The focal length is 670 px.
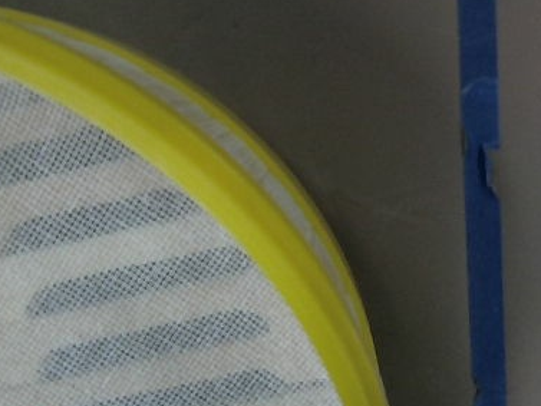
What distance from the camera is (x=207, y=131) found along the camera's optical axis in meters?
0.138

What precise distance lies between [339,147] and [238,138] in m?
0.039

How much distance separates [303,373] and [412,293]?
4.1 centimetres

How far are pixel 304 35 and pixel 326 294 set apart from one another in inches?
3.10

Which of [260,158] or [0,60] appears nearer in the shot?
[0,60]

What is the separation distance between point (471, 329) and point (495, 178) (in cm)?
4.4

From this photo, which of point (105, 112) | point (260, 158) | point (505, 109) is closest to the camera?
point (105, 112)

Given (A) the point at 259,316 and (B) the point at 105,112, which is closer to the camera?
(B) the point at 105,112

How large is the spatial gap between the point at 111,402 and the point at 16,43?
0.315 feet

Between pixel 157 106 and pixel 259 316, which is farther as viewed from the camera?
pixel 259 316

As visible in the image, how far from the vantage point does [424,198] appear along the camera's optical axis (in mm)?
182

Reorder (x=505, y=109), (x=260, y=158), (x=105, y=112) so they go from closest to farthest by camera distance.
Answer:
(x=105, y=112)
(x=260, y=158)
(x=505, y=109)

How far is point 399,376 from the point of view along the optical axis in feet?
0.621

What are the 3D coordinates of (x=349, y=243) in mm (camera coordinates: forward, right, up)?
(185, 22, -11)

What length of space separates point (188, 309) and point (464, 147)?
0.085 metres

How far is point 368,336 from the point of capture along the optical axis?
160 millimetres

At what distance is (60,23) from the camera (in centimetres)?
17.6

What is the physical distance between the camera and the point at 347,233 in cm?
18.5

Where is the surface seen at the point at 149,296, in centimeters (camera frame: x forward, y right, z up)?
(17.2, -3.1, -2.4)

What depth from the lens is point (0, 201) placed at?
17.1 centimetres

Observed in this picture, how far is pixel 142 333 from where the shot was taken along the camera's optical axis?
0.175 meters

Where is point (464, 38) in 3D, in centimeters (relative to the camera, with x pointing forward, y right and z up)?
(17.5, 5.1, 4.3)

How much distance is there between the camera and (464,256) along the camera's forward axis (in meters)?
0.183
